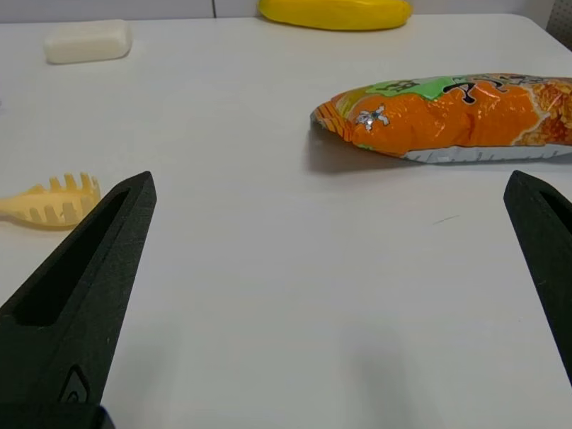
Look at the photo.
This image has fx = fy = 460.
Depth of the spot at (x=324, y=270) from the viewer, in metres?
0.251 metres
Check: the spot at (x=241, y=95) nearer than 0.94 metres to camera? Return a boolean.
true
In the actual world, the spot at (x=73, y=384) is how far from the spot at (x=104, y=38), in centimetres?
49.8 centimetres
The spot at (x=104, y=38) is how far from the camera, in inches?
19.4 inches
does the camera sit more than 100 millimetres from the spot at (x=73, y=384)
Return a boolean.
false
